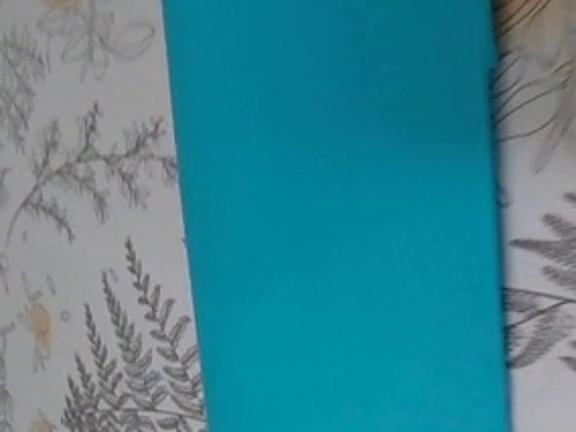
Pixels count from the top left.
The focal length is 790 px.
Distance of pixel (114, 430) from camera < 0.1 m?
A: Yes
B: No
B
How far is pixel (165, 104) from me, looking through this camera?
A: 0.14 m
B: 0.21 m
B
What's the camera depth reading for pixel (457, 378)?
A: 0.25 m
B: 0.15 m
B
Give me the range from the camera to pixel (414, 171).
A: 0.15 m
B: 0.04 m
C: 0.08 m
D: 0.30 m
A
I'd like the distance from the camera to pixel (455, 248).
A: 0.15 m
B: 0.24 m
A
Would you say pixel (404, 351) is behind pixel (185, 303), depth-wise, from the camera's view?
A: No
B: Yes
A
